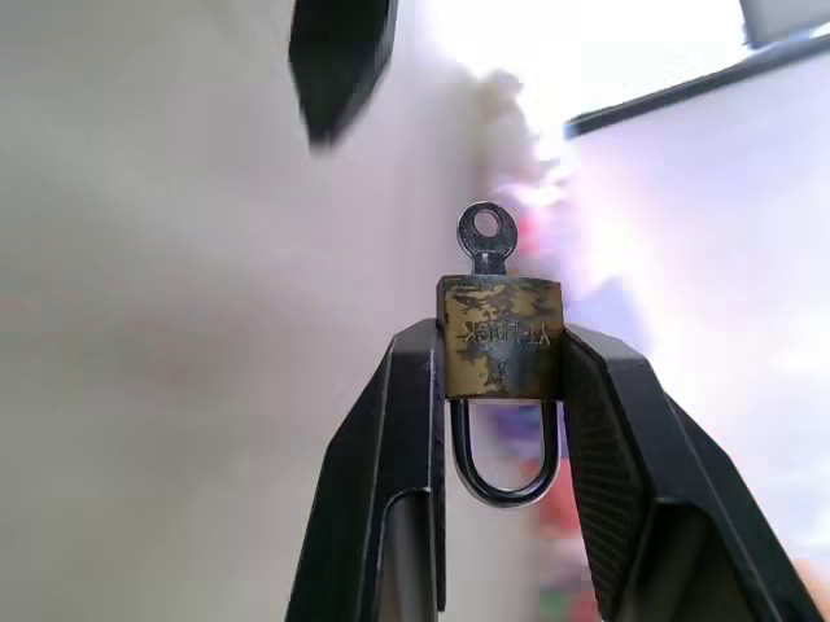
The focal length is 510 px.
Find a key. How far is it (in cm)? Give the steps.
Location: (486, 240)
Edge pixels: (456, 236), (516, 239)
Span in the image = √((516 − 456)² + (239 − 236)²) = 60 px
Physical span ≈ 1.4 cm
Distance = focal length × physical span ÷ span in the image = 510 × 1.4 ÷ 60 = 11.9 cm
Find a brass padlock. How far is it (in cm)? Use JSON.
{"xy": [503, 340], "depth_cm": 9.5}
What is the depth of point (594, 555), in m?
0.073
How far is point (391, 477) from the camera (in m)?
0.060
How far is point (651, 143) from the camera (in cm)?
86.8
